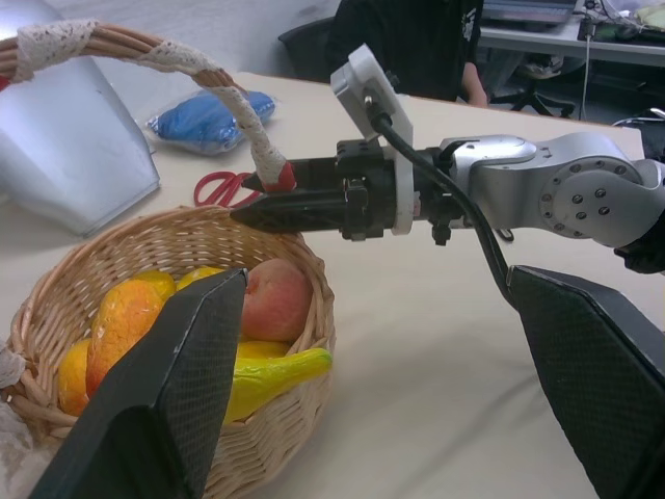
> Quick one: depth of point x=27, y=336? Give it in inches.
9.4 in
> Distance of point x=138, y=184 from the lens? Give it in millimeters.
555 mm
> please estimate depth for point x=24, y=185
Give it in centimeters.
49.6 cm
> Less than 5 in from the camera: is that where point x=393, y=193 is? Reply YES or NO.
NO
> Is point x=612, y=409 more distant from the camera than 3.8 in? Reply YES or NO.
NO
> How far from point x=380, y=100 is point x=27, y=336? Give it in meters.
0.244 m
